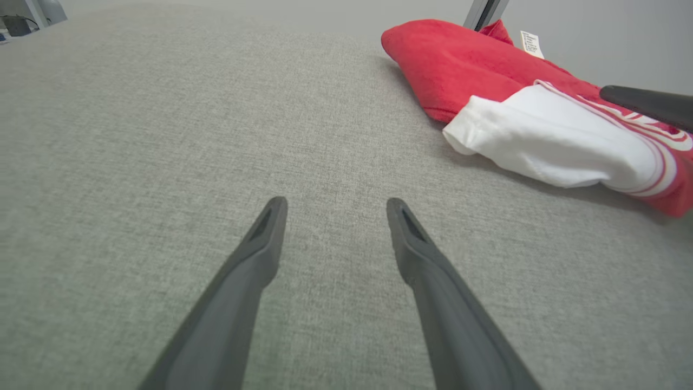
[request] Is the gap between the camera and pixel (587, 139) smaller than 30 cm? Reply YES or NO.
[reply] YES
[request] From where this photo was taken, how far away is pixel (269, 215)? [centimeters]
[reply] 9.2 cm
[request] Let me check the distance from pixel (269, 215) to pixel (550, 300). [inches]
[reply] 5.2 in
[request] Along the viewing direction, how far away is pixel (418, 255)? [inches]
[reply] 3.0 in
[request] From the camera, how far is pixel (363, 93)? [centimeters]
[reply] 21.0 cm
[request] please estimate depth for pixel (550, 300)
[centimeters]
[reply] 12.0 cm
